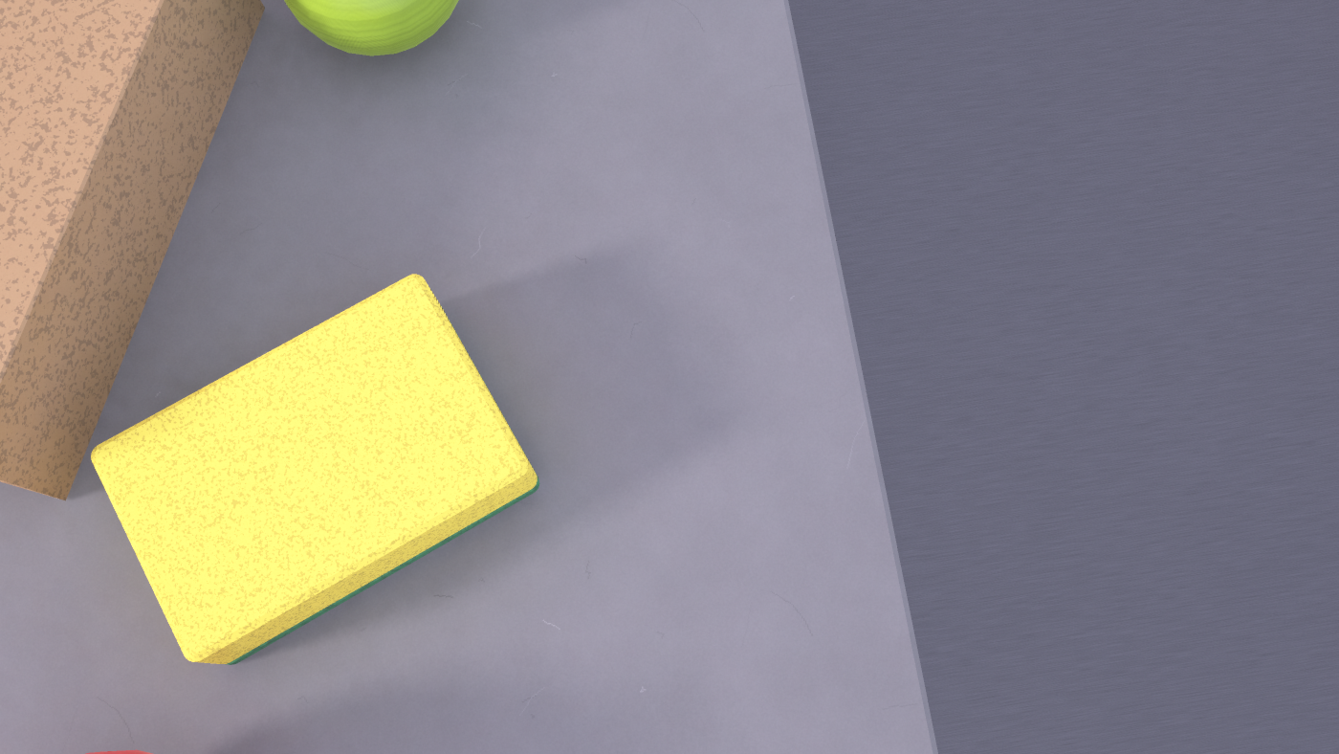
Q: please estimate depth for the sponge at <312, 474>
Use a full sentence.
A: In camera coordinates, the sponge at <312, 474> has a depth of 14.7 inches.
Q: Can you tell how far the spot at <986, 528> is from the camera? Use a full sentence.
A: The camera sees the spot at <986, 528> at a depth of 41.9 inches.
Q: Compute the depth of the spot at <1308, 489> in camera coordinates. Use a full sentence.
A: The photo places the spot at <1308, 489> at a depth of 42.1 inches.
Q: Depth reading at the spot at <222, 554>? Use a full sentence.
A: From where the picture was taken, the spot at <222, 554> is about 14.5 inches away.
